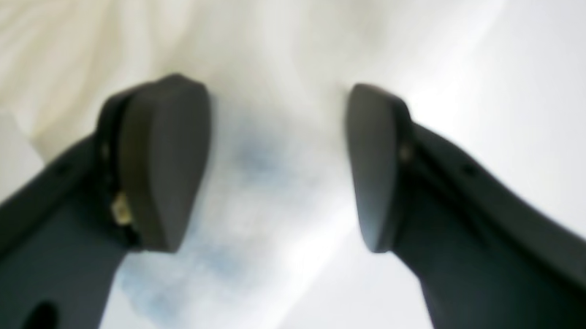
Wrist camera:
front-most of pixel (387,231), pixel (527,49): pixel (387,231)
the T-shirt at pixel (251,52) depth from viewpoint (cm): 13.0
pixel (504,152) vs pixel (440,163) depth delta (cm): 11.6
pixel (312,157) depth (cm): 12.2
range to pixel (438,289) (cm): 8.1
